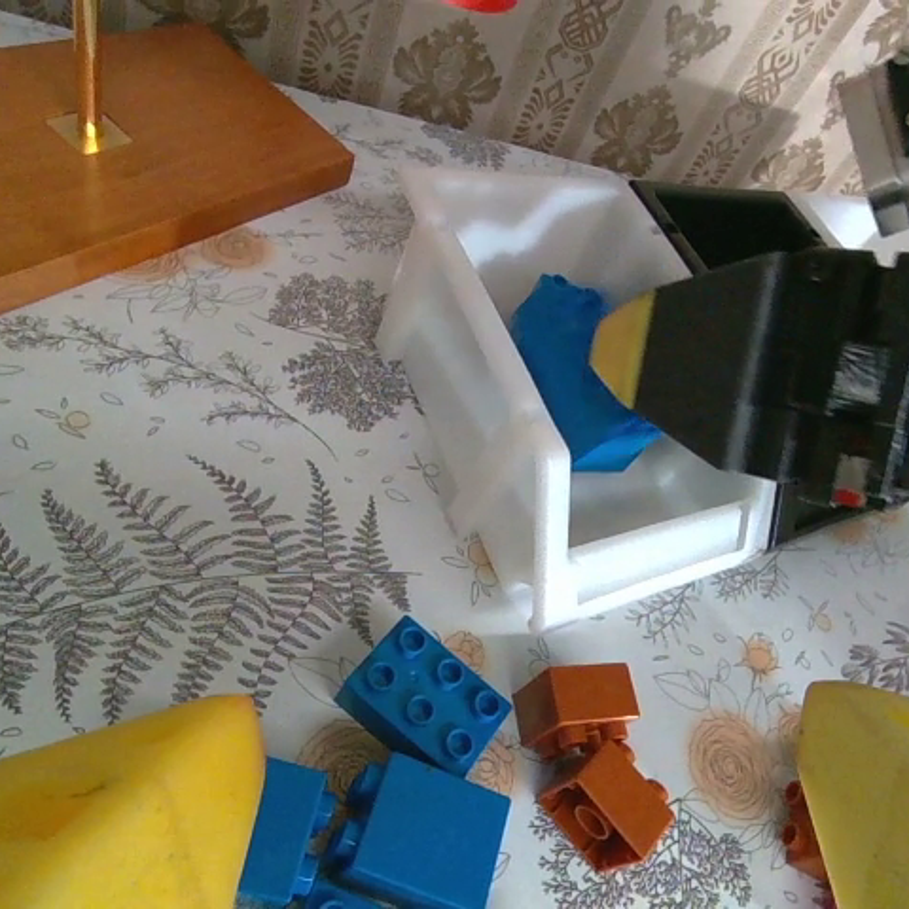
Query: If the orange-brown brick at (574, 709) and the blue lego at (409, 692) traded places, would the blue lego at (409, 692) then be on the right or left of the orange-brown brick at (574, 709) in the photo?
A: right
B: left
Result: A
Query: To make the orange-brown brick at (574, 709) bump the blue lego at (409, 692) by a sideways shove, should the shove go rightward or leftward, as the camera sees it?
A: rightward
B: leftward
Result: B
